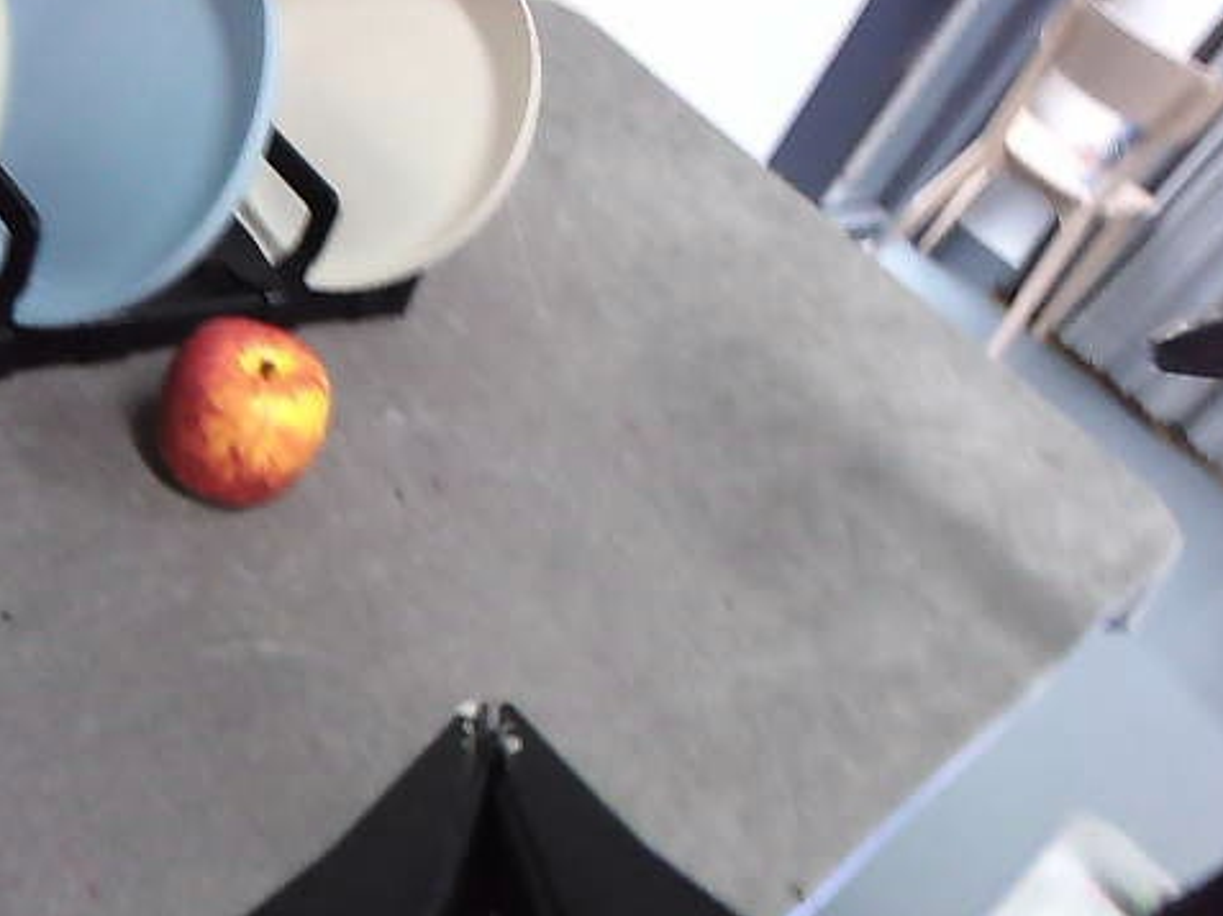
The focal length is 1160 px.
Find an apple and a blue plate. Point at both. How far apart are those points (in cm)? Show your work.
Apple: at (244, 419), depth ≈ 46.2 cm
Blue plate: at (142, 19), depth ≈ 51.2 cm
Offset across the image ≈ 18.7 cm
Depth offset = 51.2 − 46.2 = 5.0 cm
Straight-line distance = √(offset across the image² + depth offset²) = √(18.7² + 5.0²) = 19.4 cm
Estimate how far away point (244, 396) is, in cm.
46.3
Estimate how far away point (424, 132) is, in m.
0.614
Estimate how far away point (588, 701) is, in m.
0.513
